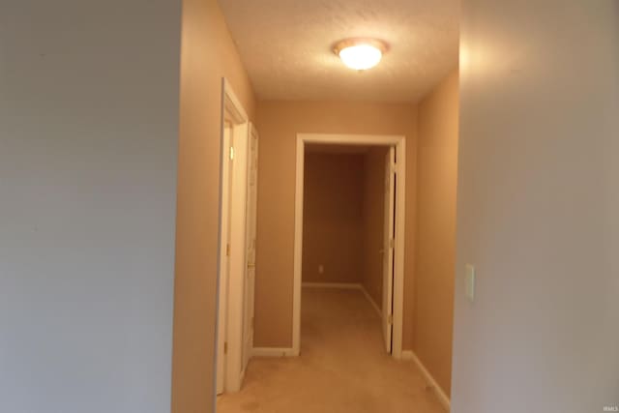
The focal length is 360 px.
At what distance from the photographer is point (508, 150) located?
3.58 ft

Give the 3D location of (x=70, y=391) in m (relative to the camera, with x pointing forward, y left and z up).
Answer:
(1.38, 0.91, -0.70)

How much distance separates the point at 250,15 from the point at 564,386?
6.88ft

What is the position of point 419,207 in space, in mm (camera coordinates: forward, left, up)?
(3469, -1054, -9)

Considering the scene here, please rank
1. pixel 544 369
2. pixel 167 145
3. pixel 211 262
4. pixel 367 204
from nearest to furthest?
pixel 544 369
pixel 167 145
pixel 211 262
pixel 367 204

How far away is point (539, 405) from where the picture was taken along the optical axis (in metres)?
0.90

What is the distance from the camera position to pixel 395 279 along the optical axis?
3.56 meters

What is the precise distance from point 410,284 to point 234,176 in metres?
1.99

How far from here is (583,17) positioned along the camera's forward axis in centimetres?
79

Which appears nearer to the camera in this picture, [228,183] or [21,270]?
[21,270]

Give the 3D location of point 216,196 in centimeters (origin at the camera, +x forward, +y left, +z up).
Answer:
(194, 50, 5)

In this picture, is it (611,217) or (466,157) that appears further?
(466,157)

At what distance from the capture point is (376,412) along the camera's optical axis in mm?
2570

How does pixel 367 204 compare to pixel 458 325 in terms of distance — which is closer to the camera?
pixel 458 325

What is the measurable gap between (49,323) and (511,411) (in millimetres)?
1613

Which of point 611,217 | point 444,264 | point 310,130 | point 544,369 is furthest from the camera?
point 310,130

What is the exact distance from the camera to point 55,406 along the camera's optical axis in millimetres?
1378

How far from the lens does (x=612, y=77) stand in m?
0.71

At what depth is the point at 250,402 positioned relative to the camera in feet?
8.73

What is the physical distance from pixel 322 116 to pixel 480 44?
2301 millimetres

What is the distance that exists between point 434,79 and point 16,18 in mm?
2652

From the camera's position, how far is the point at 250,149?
2.98 m

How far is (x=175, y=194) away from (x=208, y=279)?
62 centimetres
